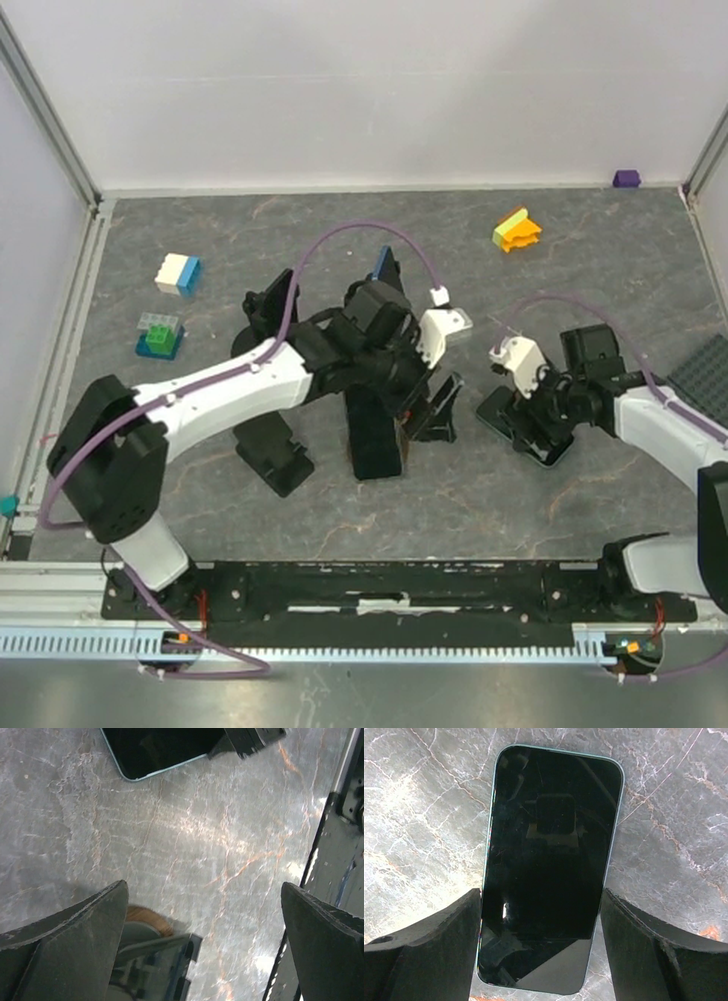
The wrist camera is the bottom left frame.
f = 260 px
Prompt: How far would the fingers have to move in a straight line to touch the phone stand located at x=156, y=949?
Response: roughly 8.9 centimeters

